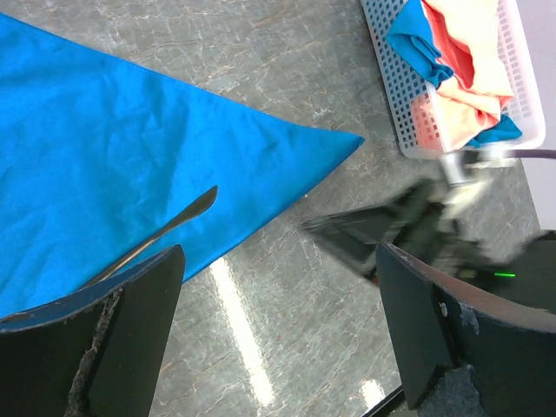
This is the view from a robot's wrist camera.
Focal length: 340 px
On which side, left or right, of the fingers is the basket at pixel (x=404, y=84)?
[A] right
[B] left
A
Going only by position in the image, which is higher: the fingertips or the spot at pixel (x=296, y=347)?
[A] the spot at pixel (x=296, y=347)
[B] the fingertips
B
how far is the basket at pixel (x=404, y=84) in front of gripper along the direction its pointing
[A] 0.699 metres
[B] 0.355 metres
B
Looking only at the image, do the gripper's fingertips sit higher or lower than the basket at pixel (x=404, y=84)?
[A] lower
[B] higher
A
